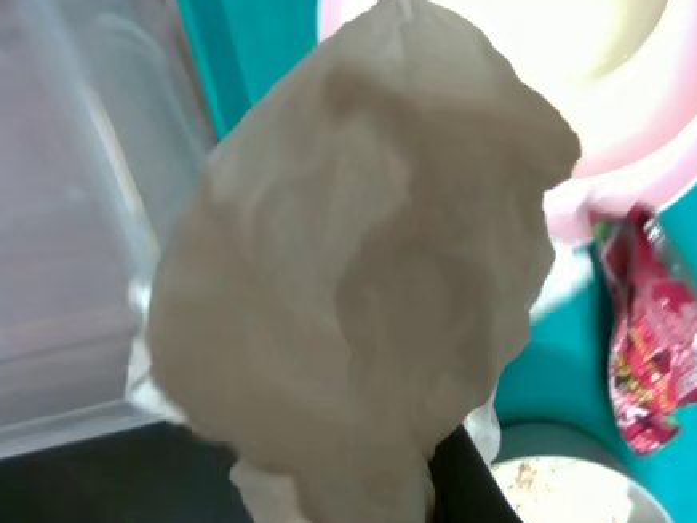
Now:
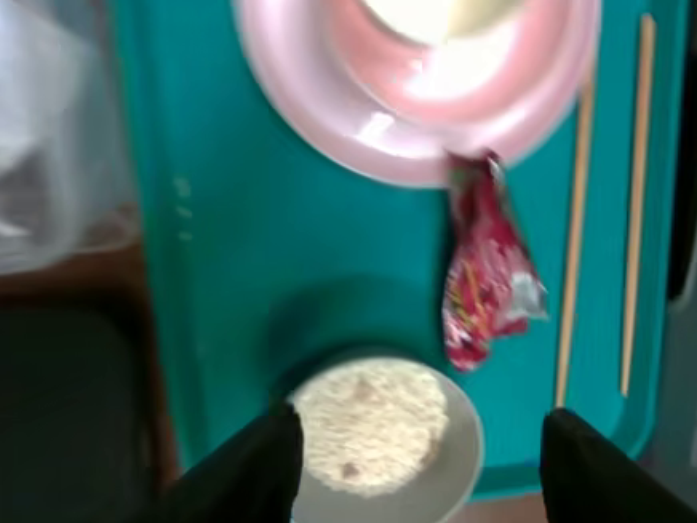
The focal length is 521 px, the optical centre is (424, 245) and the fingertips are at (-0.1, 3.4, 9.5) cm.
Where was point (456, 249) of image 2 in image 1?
[616, 320]
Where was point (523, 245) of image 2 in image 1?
out of view
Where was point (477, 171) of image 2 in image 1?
[631, 231]
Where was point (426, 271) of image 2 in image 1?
[582, 339]
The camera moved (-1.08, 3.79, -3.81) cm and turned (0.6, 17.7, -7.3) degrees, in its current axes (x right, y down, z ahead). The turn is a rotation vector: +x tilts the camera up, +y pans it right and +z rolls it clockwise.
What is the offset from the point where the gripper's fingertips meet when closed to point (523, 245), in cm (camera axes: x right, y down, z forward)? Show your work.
Match in image 1: out of view, so can't triangulate
Estimated depth ~ 29.0 cm
Right of the camera = (x - centre x) * depth / focal length = (523 - 424) * 29.0 / 521 = 5.5 cm
Down from the camera = (y - centre y) * depth / focal length = (245 - 245) * 29.0 / 521 = 0.0 cm
Offset = (right, down, depth) - fingertips = (5.5, 0.0, 29.0) - (-0.1, 3.4, 9.5) = (5.6, -3.4, 19.5) cm
Between the fingers? no
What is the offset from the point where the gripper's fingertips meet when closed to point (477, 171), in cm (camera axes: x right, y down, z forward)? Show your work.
Match in image 1: (631, 231)
Lens distortion: small
Corrected for the turn = (631, 231) rotated by (-0.6, -17.7, 7.3) degrees = (460, 252)
Shift in y = 252 - 171 = 81 px
Pixels from centre = 252 - 245 = 7 px
Depth = (focal length * move down - pixels from centre * move ahead) / shift = (521 * 3.79 - 7 * (-3.81)) / 81 = (1974.59 - (-26.67)) / 81 = 2001.26 / 81 = 24.7 cm
Right of the camera = (x - centre x) * depth / focal length = (477 - 424) * 24.7 / 521 = 2.5 cm
Down from the camera = (y - centre y) * depth / focal length = (171 - 245) * 24.7 / 521 = -3.5 cm
Offset = (right, down, depth) - fingertips = (2.5, -3.5, 24.7) - (-0.1, 3.4, 9.5) = (2.6, -6.9, 15.2) cm
Between the fingers? no
